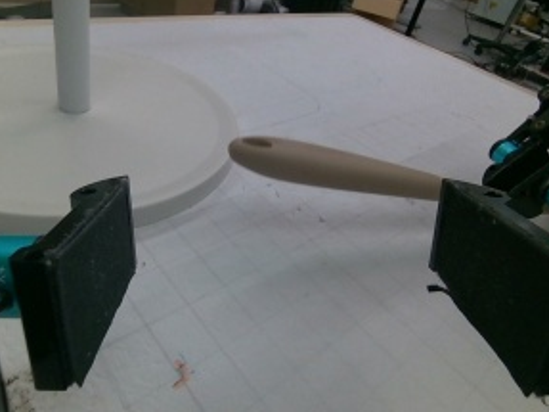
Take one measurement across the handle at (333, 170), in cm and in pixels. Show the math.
Real size ≈ 1.7 cm
Edge pixels: (331, 186), (337, 150)
Size in the image = √((337 − 331)² + (186 − 150)²) = 36 px
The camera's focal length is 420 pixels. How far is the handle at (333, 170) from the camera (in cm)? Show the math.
Distance = focal length × real size / size in the image = 420 × 1.7 / 36 = 19.8 cm
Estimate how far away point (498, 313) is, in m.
0.08
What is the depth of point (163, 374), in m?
0.15
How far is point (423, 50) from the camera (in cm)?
59.9
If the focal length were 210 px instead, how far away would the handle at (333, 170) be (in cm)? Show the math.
Distance = focal length × real size / size in the image = 210 × 1.7 / 36 = 9.9 cm
